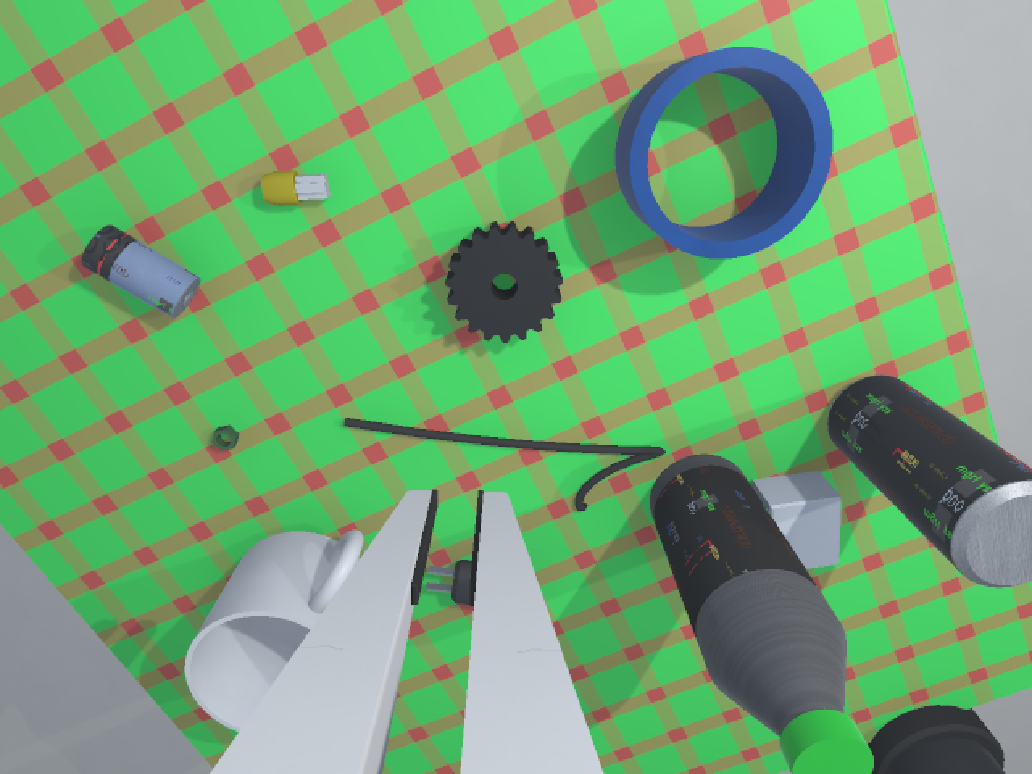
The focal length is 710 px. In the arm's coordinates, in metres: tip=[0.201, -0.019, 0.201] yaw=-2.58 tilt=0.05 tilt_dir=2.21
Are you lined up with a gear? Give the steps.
Gear: pixel (513, 300)
Where the gripper would land: (484, 286)
Gap right in the image ≈ 0.015 m
Gap up in the image ≈ -0.007 m
Image right, in the arm's axes = (cos(yaw), sin(yaw)) = (cos(-2.58), sin(-2.58)) = (-0.846, -0.533)
Image up, in the arm's axes = (-sin(yaw), cos(yaw)) = (0.533, -0.846)
Move = gap right × image right + gap up × image up = 0.015 × (-0.846, -0.533) + (-0.007) × (0.533, -0.846) = (-0.016, -0.002) m
Target = tip + move = (0.201, -0.019) + (-0.016, -0.002) = (0.185, -0.021) m
Length of the move = √((-0.016)² + (-0.002)²) = 0.016 m
Lined up (within 0.02 m)? 0.016 < 0.02, so yes
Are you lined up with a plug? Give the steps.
Plug: pixel (292, 187)
Where the gripper would land: (484, 286)
Gap right in the image ≈ -0.098 m
Gap up in the image ≈ 0.045 m
Image right, in the arm's axes = (cos(yaw), sin(yaw)) = (cos(-2.58), sin(-2.58)) = (-0.846, -0.533)
Image up, in the arm's axes = (-sin(yaw), cos(yaw)) = (0.533, -0.846)
Move = gap right × image right + gap up × image up = -0.098 × (-0.846, -0.533) + 0.045 × (0.533, -0.846) = (0.107, 0.014) m
Target = tip + move = (0.201, -0.019) + (0.107, 0.014) = (0.308, -0.005) m
Length of the move = √(0.107² + 0.014²) = 0.108 m
Lined up (within 0.02 m)? 0.108 ≥ 0.02, so no
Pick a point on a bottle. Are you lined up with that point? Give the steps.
Bottle: pixel (758, 613)
Where the gripper would land: (484, 286)
Gap right in the image ≈ 0.123 m
Gap up in the image ≈ -0.111 m
Image right, in the arm's axes = (cos(yaw), sin(yaw)) = (cos(-2.58), sin(-2.58)) = (-0.846, -0.533)
Image up, in the arm's axes = (-sin(yaw), cos(yaw)) = (0.533, -0.846)
Move = gap right × image right + gap up × image up = 0.123 × (-0.846, -0.533) + (-0.111) × (0.533, -0.846) = (-0.163, 0.028) m
Target = tip + move = (0.201, -0.019) + (-0.163, 0.028) = (0.038, 0.009) m
Length of the move = √((-0.163)² + 0.028²) = 0.165 m
Lined up (within 0.02 m)? 0.165 ≥ 0.02, so no
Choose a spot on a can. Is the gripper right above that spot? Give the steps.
Can: pixel (940, 478)
Where the gripper would land: (484, 286)
Gap right in the image ≈ 0.208 m
Gap up in the image ≈ -0.062 m
Image right, in the arm's axes = (cos(yaw), sin(yaw)) = (cos(-2.58), sin(-2.58)) = (-0.846, -0.533)
Image up, in the arm's axes = (-sin(yaw), cos(yaw)) = (0.533, -0.846)
Move = gap right × image right + gap up × image up = 0.208 × (-0.846, -0.533) + (-0.062) × (0.533, -0.846) = (-0.209, -0.058) m
Target = tip + move = (0.201, -0.019) + (-0.209, -0.058) = (-0.008, -0.077) m
Length of the move = √((-0.209)² + (-0.058)²) = 0.217 m
Lined up (within 0.02 m)? 0.217 ≥ 0.02, so no
